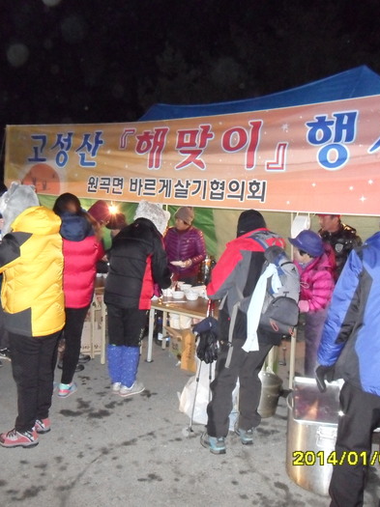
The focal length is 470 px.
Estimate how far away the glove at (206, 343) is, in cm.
308.0
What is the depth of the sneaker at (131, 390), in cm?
370.0
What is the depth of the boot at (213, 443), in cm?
305.4
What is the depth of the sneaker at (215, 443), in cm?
305.4
